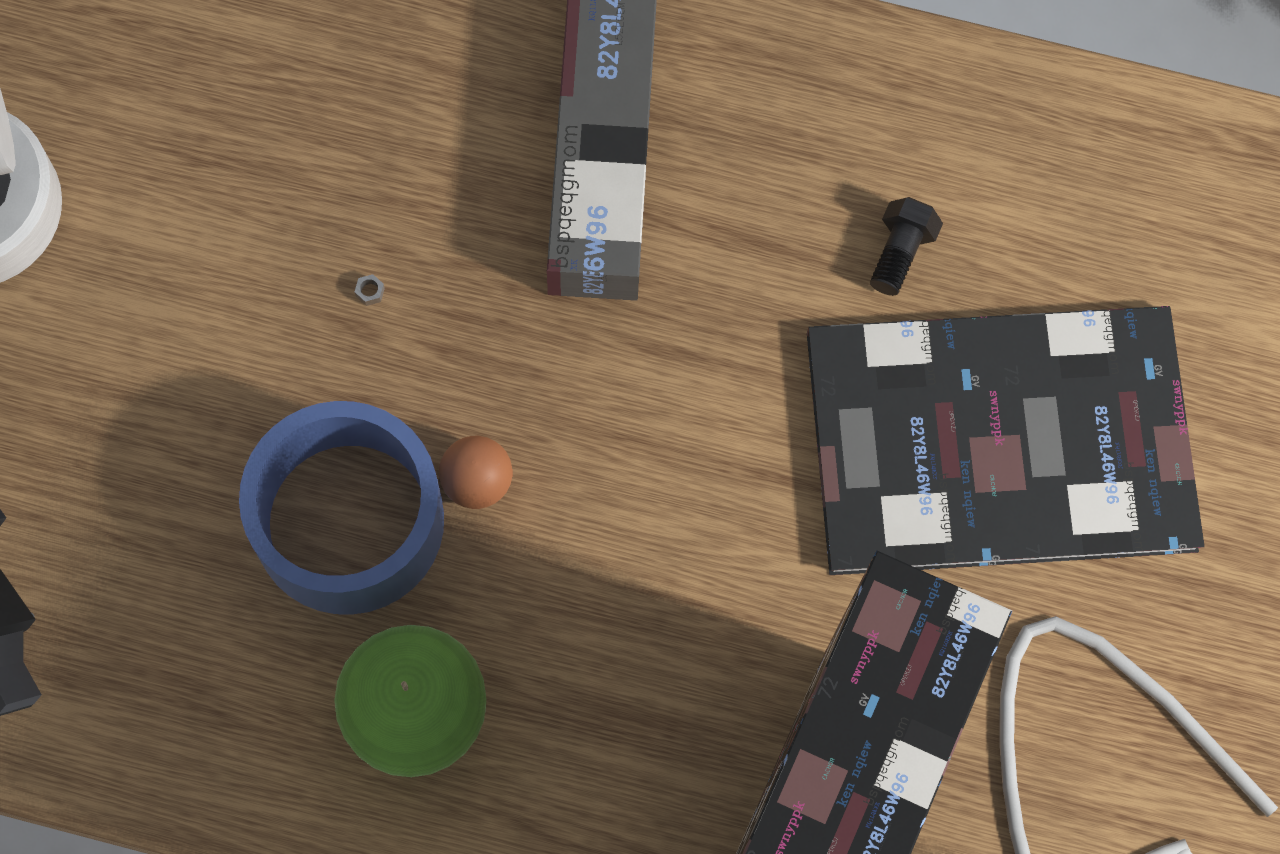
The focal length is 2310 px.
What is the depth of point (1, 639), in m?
0.86
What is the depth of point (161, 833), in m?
1.07
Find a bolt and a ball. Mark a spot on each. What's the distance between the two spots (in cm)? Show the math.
Bolt: at (903, 241), depth ≈ 113.7 cm
Ball: at (475, 472), depth ≈ 108.4 cm
Gap in the image plane ≈ 23.6 cm
Depth gap = 113.7 - 108.4 = 5.3 cm
Total distance = √(gap in the image plane² + depth gap²) = √(23.6² + 5.3²) = 24.2 cm
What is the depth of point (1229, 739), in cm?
109.0
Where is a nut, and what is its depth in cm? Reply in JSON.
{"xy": [365, 282], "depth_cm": 114.3}
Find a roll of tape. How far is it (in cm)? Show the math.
Position in the image: (316, 438)
Opposite edges: (293, 413), (395, 600)
Size in the image = √((395 - 293)² + (600 - 413)²) = 213 px
True size ≈ 10.0 cm
Depth = focal length × true size / size in the image = 2310 × 10.0 / 213 = 108.5 cm
